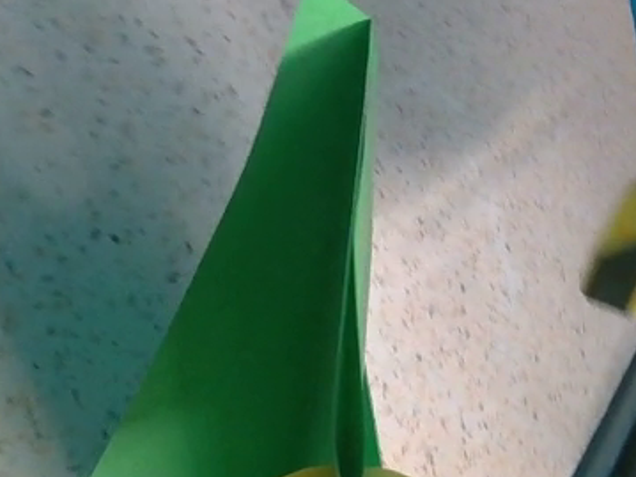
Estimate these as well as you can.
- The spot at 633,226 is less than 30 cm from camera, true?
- yes
